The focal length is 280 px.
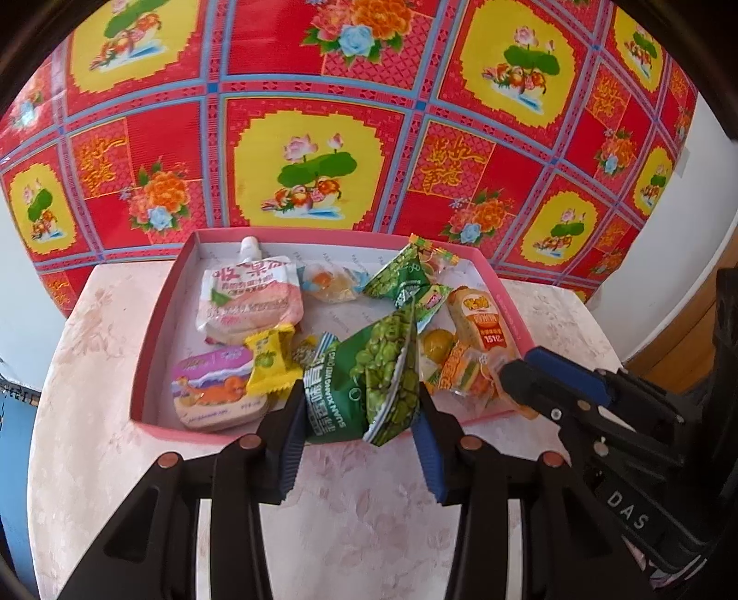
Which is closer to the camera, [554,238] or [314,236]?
[314,236]

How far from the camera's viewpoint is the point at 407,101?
0.155 m

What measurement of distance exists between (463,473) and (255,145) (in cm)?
22.0

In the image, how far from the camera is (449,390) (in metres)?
0.192

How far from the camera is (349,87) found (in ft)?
0.472

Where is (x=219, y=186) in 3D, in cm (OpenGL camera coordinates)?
(-10.7, 10.0, -18.5)

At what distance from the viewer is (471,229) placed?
25.5 cm

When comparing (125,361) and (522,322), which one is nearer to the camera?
(125,361)

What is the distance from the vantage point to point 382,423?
86 millimetres

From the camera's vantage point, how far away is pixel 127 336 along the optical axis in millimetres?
164

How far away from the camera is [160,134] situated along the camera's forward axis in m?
0.136

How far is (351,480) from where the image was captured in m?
0.143

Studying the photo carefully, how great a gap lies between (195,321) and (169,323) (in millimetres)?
23

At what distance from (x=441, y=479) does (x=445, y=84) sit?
0.227 meters

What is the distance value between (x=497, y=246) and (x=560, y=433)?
0.240 meters

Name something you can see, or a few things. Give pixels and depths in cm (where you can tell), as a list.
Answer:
- pink pouch [249, 300]: 17.2 cm
- yellow candy [270, 364]: 14.5 cm
- pink tray [157, 323]: 15.1 cm
- pale floral cloth [92, 415]
- green pea snack bag [369, 383]: 9.4 cm

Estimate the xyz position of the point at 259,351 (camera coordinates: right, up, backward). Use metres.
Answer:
(-0.054, -0.020, -0.149)

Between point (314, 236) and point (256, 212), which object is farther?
point (314, 236)
